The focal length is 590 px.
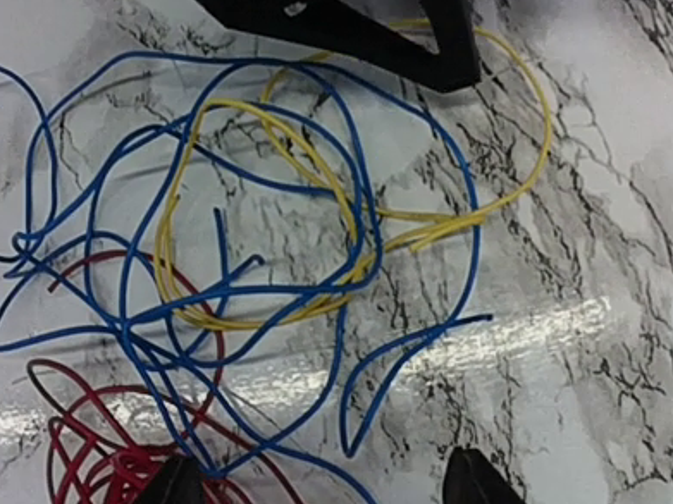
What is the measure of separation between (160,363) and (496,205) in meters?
0.117

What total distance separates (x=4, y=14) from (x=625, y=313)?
0.266m

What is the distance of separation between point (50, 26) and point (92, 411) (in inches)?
5.88

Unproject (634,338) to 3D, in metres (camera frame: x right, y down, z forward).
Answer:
(0.096, 0.030, 0.175)

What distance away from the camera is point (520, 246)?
0.599 feet

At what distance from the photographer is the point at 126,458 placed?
0.170m

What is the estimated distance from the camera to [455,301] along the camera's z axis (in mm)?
180

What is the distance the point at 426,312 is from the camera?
180 millimetres

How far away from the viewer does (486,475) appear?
87 millimetres

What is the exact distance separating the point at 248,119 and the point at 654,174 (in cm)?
14.2

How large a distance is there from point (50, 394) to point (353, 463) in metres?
0.101

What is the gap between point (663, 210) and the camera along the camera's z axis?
0.599 ft

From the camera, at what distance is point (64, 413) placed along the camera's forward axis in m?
0.177

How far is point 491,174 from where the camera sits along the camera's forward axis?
0.188m

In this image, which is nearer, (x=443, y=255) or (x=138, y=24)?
(x=443, y=255)

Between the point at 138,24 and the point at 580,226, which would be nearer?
the point at 580,226

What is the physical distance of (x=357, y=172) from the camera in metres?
0.189

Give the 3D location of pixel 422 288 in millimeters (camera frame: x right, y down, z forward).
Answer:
(26, 11, 182)

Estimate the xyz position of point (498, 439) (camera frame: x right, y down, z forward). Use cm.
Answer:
(4.9, 5.8, 17.2)

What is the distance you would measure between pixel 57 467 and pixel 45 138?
0.382 ft
